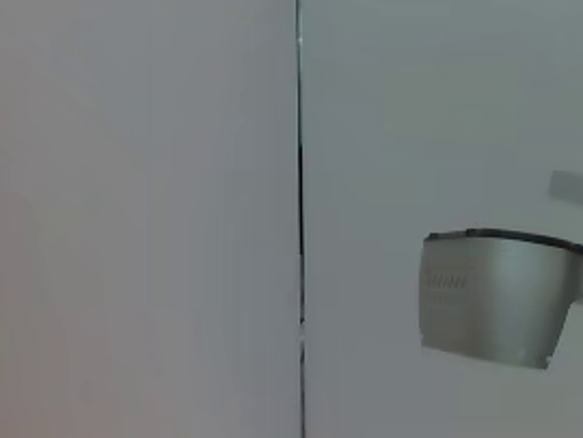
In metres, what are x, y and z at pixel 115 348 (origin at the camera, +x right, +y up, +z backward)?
(-0.100, -0.074, -0.764)

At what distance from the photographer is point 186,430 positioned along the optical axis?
835 millimetres

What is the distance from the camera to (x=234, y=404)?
884mm

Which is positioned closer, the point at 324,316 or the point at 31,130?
the point at 31,130

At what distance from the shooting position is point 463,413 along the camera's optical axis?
0.911 m

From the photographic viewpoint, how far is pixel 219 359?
2.837 ft

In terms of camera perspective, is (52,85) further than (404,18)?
No

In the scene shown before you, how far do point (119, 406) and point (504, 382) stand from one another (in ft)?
0.897

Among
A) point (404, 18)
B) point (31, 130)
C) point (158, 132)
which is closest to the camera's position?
point (31, 130)

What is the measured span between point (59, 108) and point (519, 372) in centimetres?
37.1

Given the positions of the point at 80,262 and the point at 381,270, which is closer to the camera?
the point at 80,262

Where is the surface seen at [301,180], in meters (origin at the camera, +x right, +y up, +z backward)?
(0.007, 0.028, -0.951)

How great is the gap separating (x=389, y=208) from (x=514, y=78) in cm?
12.8

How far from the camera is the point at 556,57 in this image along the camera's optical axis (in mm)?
867

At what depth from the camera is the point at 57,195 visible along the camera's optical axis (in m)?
0.711

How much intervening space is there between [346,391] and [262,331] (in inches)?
3.27

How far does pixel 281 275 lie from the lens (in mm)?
934

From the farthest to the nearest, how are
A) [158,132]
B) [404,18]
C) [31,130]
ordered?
[404,18] > [158,132] > [31,130]

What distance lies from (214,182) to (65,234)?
0.153 metres

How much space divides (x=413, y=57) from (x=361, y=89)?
0.045 m

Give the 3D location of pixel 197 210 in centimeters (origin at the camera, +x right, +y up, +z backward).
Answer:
(-5.9, 0.6, -83.3)

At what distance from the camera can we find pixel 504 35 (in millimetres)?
880

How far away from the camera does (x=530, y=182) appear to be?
0.880m
